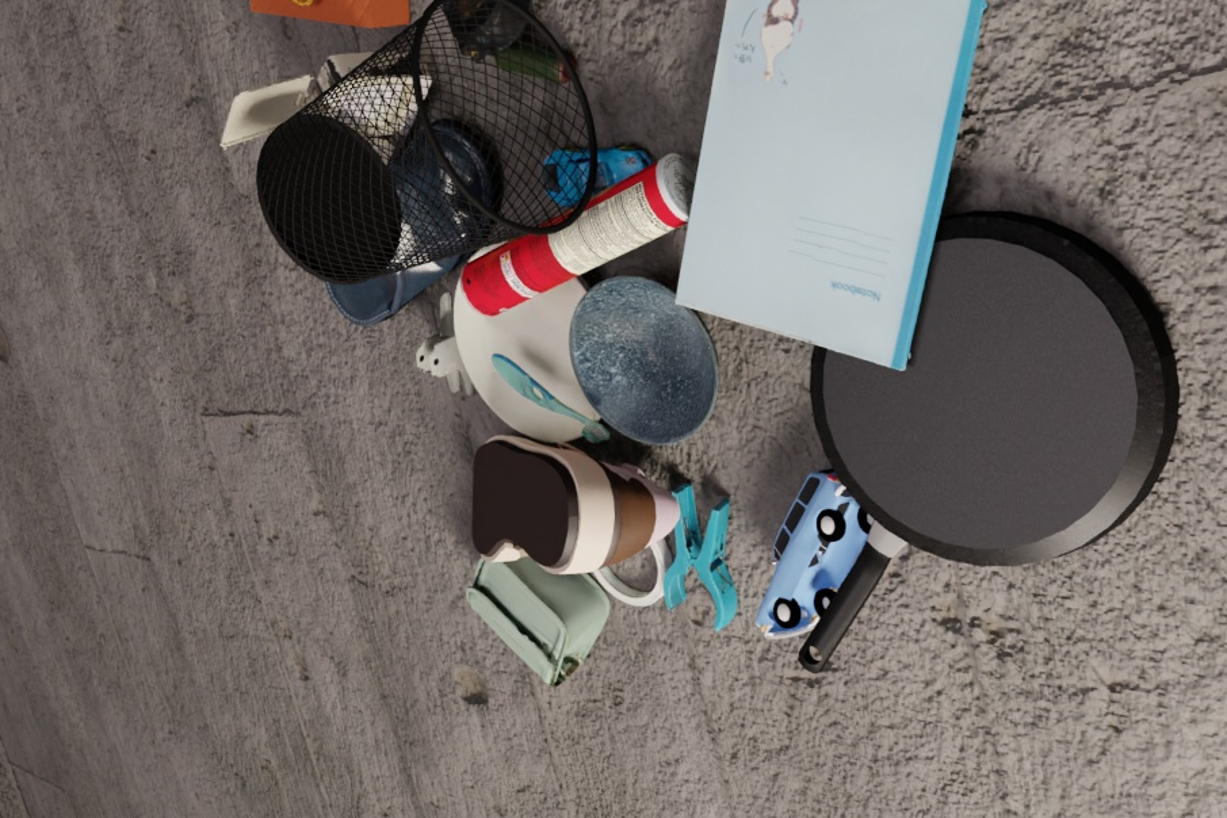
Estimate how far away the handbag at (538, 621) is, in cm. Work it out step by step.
Edges: (480, 559), (583, 660)
True size parallel to the image plane ~ 13.7 cm
Apparent size = sqrt((583 - 480)**2 + (660 - 559)**2) = 144 px
Focal length ~ 1240 px
Depth = focal length * true size / apparent size = 1240 * 13.7 / 144 = 118.0 cm
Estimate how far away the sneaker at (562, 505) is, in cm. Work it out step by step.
Edges: (472, 472), (678, 520)
True size parallel to the image plane ~ 18.3 cm
Apparent size = sqrt((678 - 472)**2 + (520 - 472)**2) = 212 px
Depth = focal length * true size / apparent size = 1240 * 18.3 / 212 = 107.0 cm
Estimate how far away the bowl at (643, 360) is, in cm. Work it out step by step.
Edges: (646, 277), (646, 445)
True size parallel to the image plane ~ 13.0 cm
Apparent size = 445 - 277 = 168 px
Depth = focal length * true size / apparent size = 1240 * 13.0 / 168 = 96.0 cm
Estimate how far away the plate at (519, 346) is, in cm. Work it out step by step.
Edges: (570, 279), (570, 442)
True size parallel to the image plane ~ 14.1 cm
Apparent size = 442 - 279 = 163 px
Depth = focal length * true size / apparent size = 1240 * 14.1 / 163 = 107.3 cm
